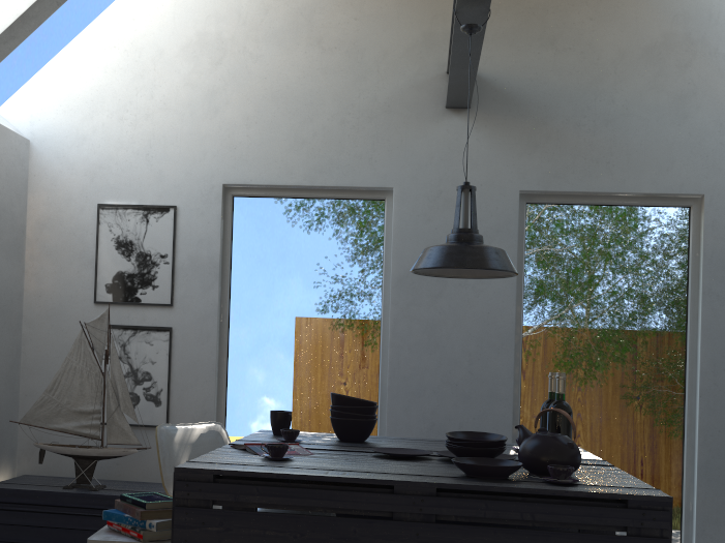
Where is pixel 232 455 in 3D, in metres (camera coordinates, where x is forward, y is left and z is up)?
(3.17, 0.47, -0.66)

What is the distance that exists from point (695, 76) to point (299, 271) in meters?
2.42

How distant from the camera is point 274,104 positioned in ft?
17.2

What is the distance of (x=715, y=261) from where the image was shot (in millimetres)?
5008

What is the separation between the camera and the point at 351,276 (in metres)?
5.22

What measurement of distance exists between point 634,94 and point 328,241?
73.5 inches

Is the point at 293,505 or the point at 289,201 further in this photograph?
the point at 289,201

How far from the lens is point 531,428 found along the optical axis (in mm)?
5052

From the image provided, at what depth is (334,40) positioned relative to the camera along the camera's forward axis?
5261mm

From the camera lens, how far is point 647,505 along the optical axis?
2668 millimetres

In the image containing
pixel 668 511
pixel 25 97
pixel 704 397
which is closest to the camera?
pixel 668 511

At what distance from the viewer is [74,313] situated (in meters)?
5.20

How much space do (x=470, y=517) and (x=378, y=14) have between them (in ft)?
11.0

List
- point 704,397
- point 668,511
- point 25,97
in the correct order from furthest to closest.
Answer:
point 25,97
point 704,397
point 668,511

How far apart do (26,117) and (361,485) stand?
11.8ft

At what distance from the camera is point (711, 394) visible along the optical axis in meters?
4.94

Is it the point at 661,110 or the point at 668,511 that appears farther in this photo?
the point at 661,110

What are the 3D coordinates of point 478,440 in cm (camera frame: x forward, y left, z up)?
(328, -41, -61)

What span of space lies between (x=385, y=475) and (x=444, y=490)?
0.65ft

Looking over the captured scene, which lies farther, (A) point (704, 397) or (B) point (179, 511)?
(A) point (704, 397)

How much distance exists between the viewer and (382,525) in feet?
8.85

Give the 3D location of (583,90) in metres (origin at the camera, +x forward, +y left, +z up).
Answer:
(5.14, -1.22, 0.99)

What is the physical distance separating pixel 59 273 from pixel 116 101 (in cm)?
106
